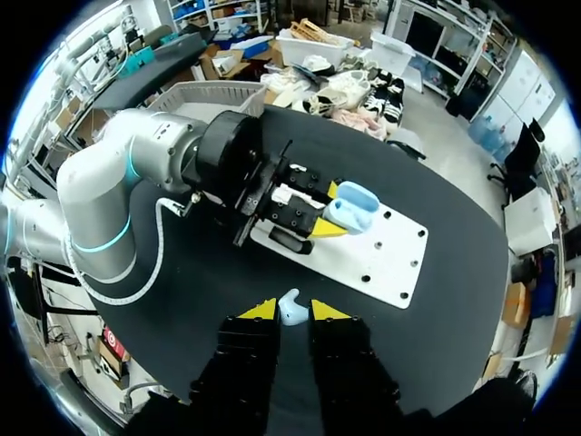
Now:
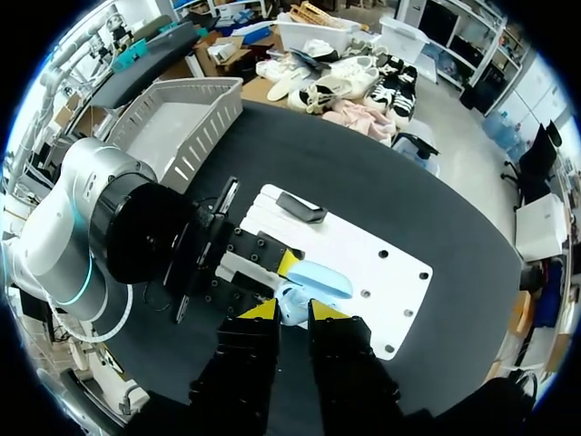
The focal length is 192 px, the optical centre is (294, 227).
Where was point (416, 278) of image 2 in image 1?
[415, 235]
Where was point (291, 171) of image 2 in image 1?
[309, 156]
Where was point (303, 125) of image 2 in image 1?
[313, 123]
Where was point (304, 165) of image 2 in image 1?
[319, 152]
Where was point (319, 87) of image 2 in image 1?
[319, 98]
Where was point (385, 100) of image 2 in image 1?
[376, 109]
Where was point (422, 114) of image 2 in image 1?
[410, 123]
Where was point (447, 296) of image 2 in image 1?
[443, 254]
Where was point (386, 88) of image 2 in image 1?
[377, 98]
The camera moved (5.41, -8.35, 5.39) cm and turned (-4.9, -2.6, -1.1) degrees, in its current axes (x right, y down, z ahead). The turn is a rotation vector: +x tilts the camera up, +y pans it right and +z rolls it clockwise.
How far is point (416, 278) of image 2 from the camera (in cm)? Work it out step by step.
Match in image 1: (415, 235)
Lens distortion: too large to triangulate
Depth by eye ≈ 24.0 cm
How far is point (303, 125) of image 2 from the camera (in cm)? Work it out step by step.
Match in image 1: (313, 123)
Lens distortion: too large to triangulate
Depth by eye ≈ 32.1 cm
